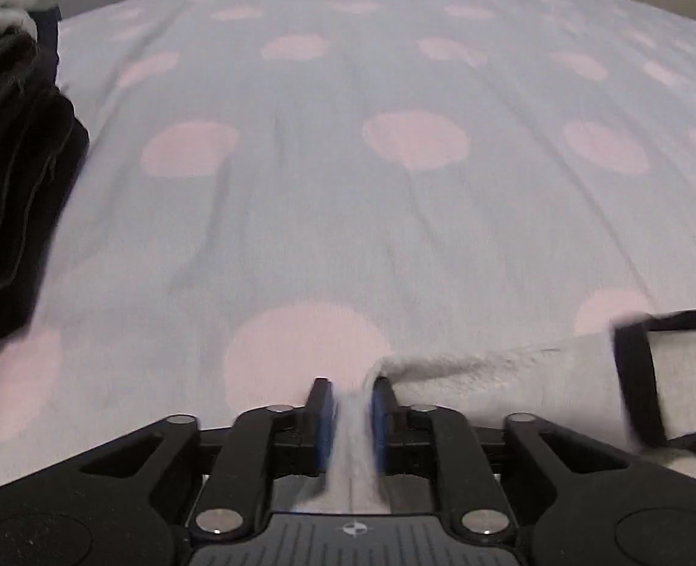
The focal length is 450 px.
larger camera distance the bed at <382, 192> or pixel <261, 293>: the bed at <382, 192>
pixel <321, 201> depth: 23.0 centimeters
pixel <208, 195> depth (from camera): 23.6 centimeters
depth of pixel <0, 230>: 17.4 centimeters
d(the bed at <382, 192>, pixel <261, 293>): 8.8 centimeters
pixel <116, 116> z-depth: 30.9 centimeters
